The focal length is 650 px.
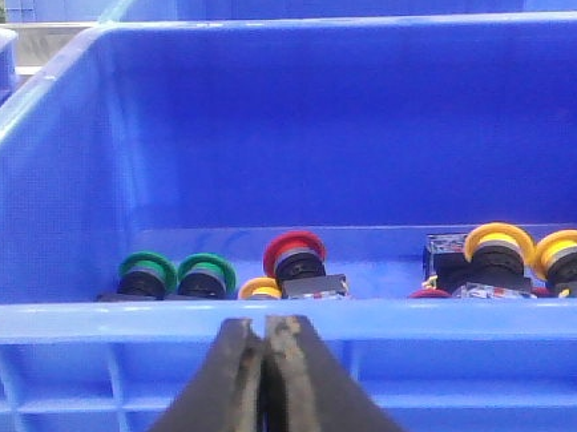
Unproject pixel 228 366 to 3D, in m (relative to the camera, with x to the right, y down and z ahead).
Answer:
(-0.010, 0.025, 0.110)

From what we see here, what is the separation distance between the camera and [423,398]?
183 millimetres

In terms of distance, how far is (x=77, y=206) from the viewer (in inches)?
14.54

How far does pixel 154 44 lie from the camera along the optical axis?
0.43 meters

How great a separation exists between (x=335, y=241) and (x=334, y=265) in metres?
0.03

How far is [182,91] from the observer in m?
0.45

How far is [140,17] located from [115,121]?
13.2cm

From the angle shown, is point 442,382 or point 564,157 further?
point 564,157

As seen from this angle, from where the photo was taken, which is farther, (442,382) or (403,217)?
(403,217)

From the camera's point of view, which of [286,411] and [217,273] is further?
[217,273]

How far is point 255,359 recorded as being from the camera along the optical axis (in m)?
0.12

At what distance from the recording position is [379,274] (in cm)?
46.1

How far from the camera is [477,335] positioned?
16.8 centimetres

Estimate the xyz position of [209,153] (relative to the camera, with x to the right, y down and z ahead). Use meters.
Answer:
(-0.058, -0.046, 0.477)

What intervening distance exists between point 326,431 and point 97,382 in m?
0.12

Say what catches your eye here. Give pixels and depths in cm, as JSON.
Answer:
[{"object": "red button", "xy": [295, 250], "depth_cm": 38.6}]

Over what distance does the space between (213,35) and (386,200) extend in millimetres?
180

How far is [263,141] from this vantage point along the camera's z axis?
473 millimetres
